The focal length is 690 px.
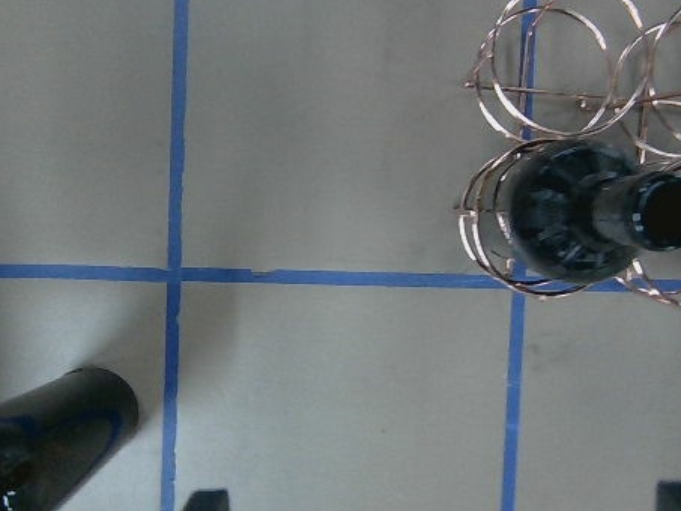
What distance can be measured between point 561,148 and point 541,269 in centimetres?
5.9

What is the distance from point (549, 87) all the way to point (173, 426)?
1.178 ft

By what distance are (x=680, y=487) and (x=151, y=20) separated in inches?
17.99

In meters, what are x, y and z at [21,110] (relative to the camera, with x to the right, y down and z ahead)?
(-0.222, -0.101, 0.499)

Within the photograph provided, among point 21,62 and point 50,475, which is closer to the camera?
point 50,475

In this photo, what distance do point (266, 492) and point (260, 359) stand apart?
3.77 inches

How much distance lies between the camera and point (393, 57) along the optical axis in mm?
481

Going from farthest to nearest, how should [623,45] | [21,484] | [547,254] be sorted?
[623,45] → [21,484] → [547,254]

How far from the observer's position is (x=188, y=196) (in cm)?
49.6

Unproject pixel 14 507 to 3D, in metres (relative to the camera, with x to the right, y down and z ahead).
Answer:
(-0.156, 0.121, 0.348)

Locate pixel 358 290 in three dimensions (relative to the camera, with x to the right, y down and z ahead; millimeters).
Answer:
(13, 25, 494)

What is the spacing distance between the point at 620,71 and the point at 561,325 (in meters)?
0.185

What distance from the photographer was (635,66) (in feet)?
1.555

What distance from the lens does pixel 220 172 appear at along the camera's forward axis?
49.4cm

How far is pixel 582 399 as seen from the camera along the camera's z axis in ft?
1.604

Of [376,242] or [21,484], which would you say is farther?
[376,242]

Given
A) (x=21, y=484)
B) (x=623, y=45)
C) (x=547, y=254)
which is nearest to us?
(x=547, y=254)

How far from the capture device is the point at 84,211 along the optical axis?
50.1cm

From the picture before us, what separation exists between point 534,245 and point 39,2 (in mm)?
385

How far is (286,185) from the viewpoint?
1.613 feet

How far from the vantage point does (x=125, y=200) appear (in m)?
0.499

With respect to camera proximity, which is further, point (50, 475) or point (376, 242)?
point (376, 242)

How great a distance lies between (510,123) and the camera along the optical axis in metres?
0.481
